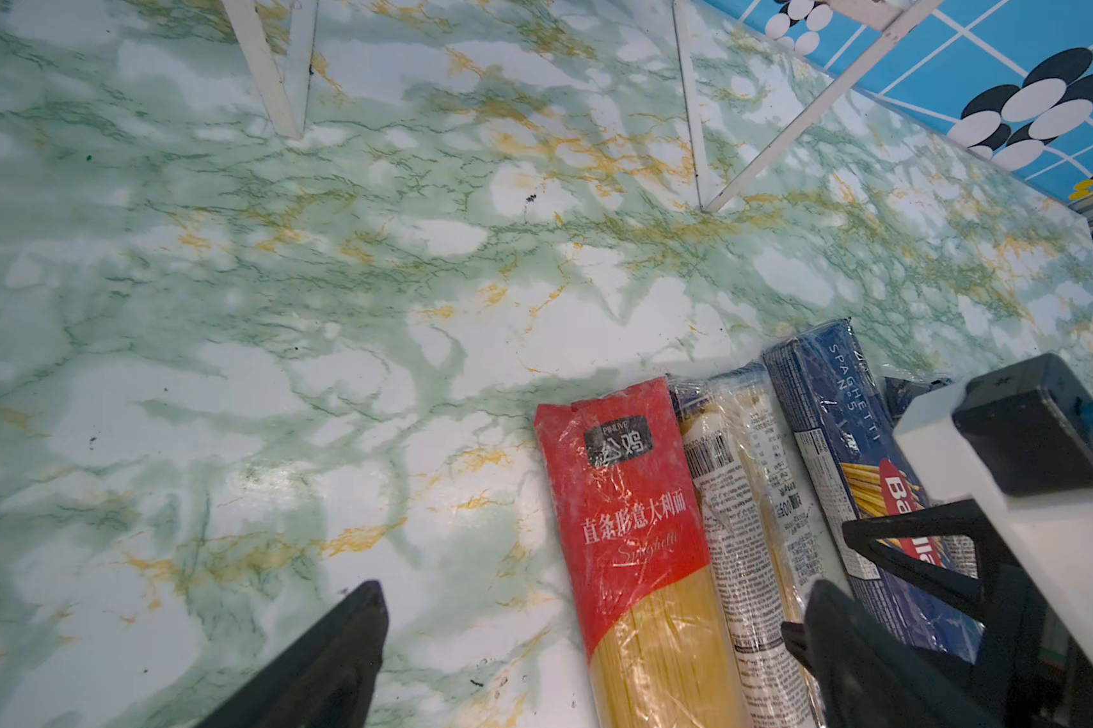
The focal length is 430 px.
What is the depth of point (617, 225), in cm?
31.2
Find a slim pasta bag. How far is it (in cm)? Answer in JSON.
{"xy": [667, 691], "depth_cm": 21.5}
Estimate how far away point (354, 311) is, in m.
0.234
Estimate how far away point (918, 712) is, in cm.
6.8
